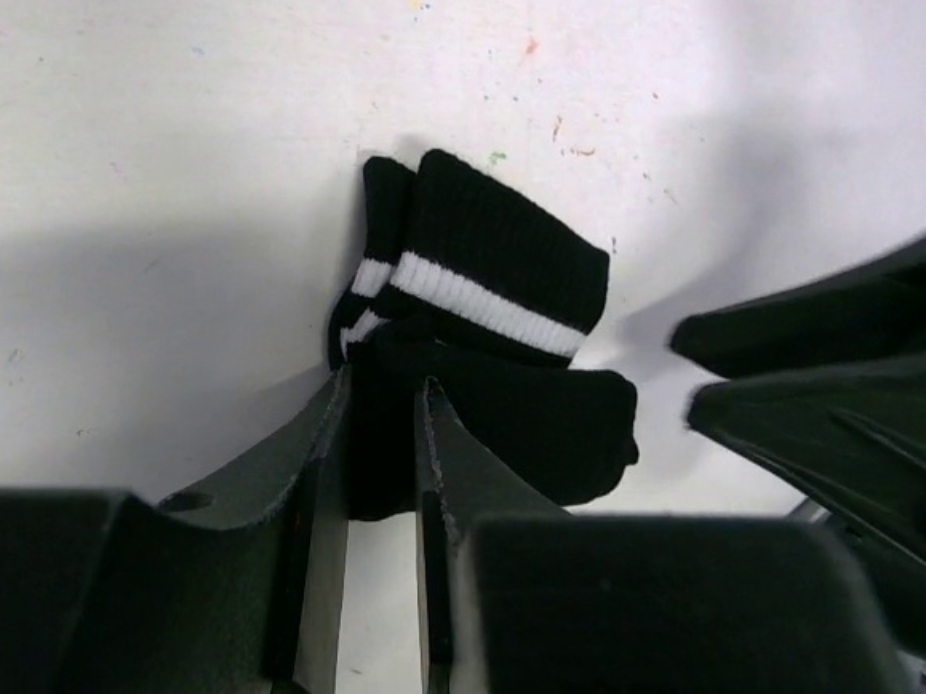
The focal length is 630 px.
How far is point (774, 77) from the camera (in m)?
0.31
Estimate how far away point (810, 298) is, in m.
0.20
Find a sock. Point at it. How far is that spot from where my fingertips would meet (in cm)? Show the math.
Where the fingertips would meet: at (387, 388), depth ~ 14.9 cm
Sock: at (387, 178), depth ~ 15.6 cm
Forward = object depth - fingertip depth = 15.6 - 14.9 = 0.7 cm
Right of the fingertips ~ 0.0 cm
Down from the fingertips ~ -5.1 cm
Distance = sqrt(forward**2 + right**2 + down**2) = sqrt(0.7**2 + 0.0**2 + (-5.1)**2) = 5.1 cm
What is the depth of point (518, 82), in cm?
19.7
